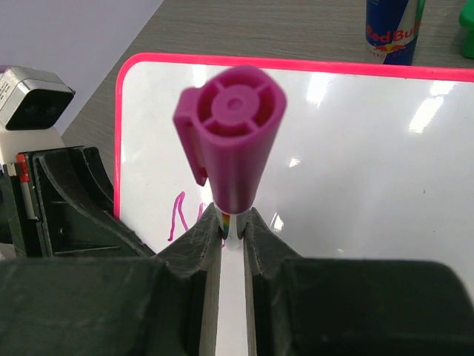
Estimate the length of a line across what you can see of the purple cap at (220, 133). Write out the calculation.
Physical size ≈ 1.8 cm
Endpoints: (174, 117), (270, 150)
Size in pixels = √((270 − 174)² + (150 − 117)²) = 102 px
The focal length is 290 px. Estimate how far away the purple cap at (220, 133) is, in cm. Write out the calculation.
Depth = focal length × physical size / size in pixels = 290 × 1.8 / 102 = 5.1 cm
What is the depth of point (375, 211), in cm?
15.7
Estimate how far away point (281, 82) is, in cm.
16.6
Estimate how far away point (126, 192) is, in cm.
22.6
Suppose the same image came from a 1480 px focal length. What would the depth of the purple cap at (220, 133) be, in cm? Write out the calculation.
Depth = focal length × physical size / size in pixels = 1480 × 1.8 / 102 = 26.1 cm
